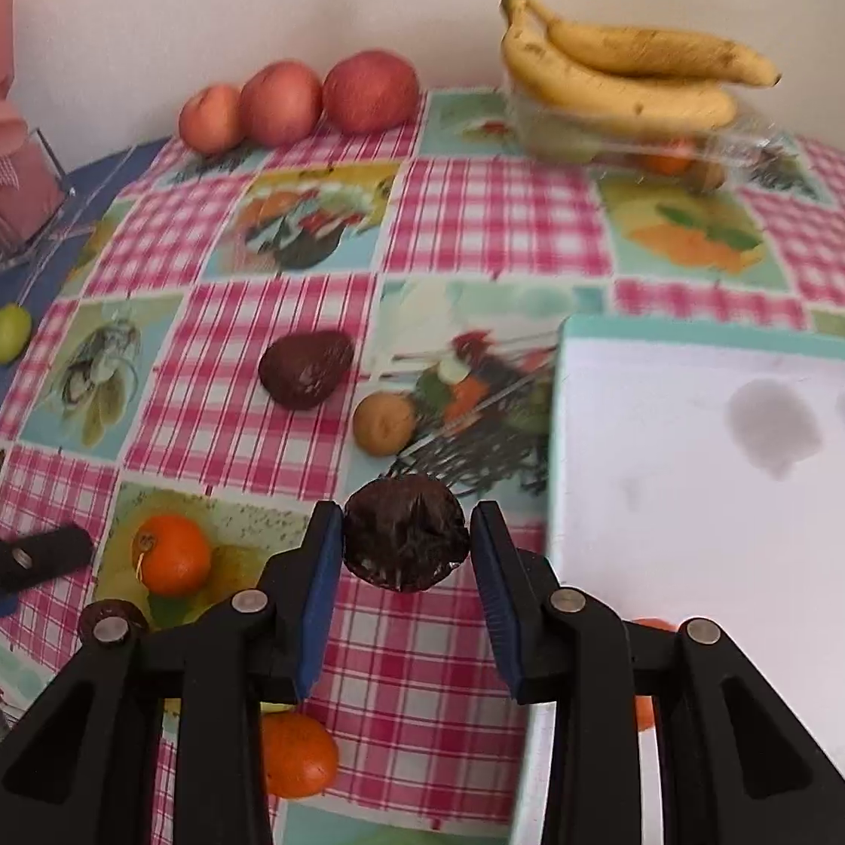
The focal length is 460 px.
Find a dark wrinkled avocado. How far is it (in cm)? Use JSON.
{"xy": [405, 536], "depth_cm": 10.9}
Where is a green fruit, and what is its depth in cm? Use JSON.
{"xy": [8, 335], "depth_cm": 26.7}
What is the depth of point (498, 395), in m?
0.200
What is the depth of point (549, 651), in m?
0.066
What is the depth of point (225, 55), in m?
0.346
